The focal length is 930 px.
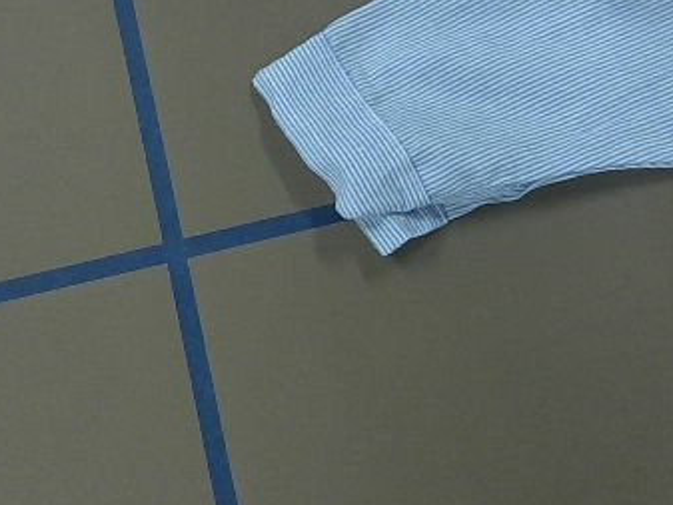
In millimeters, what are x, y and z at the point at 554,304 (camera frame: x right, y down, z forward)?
(105, 25, 451)

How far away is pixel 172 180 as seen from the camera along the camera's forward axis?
46.1 centimetres

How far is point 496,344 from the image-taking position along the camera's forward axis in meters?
0.449

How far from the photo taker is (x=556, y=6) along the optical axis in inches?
18.41

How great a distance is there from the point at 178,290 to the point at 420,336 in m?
0.119

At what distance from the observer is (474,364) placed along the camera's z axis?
0.448 m

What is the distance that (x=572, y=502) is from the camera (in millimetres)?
439

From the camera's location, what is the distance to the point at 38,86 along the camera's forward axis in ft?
1.534

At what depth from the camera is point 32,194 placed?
46.0cm

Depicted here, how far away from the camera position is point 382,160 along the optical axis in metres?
0.441

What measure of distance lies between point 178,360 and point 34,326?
72 mm

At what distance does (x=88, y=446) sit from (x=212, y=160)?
0.486 ft

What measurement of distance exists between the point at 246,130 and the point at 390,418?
0.157 meters

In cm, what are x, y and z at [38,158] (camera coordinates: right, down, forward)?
(-14.9, -4.7, 46.2)

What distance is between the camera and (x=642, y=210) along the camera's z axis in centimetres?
45.7

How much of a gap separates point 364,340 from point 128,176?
0.142 meters

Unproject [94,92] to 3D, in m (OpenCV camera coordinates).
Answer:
(-0.123, -0.081, 0.467)

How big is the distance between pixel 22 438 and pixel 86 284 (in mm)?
77
